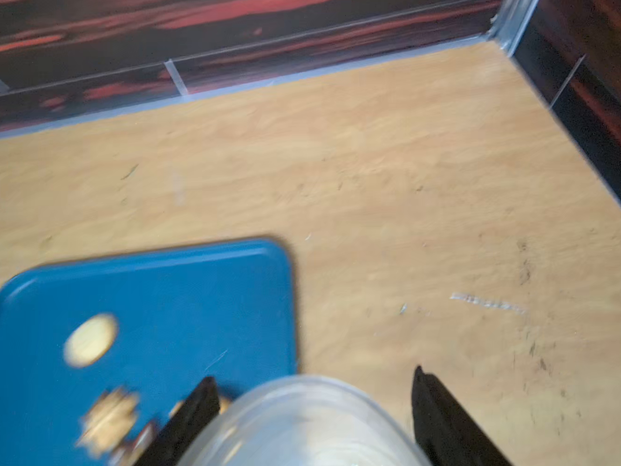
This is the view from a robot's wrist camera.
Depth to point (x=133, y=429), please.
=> Roughly 269 mm.
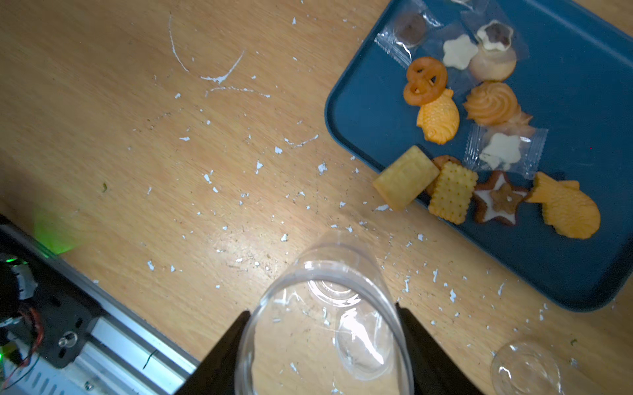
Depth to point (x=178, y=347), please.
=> Roughly 237 mm.
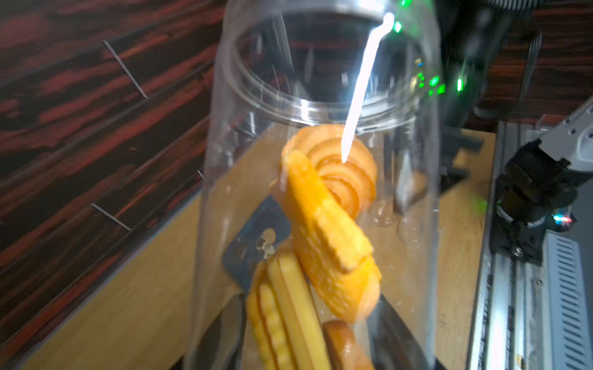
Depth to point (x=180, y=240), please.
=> Roughly 536 mm.
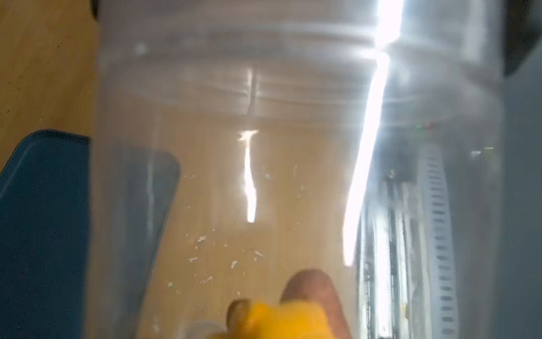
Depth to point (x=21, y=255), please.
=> Roughly 397 mm.
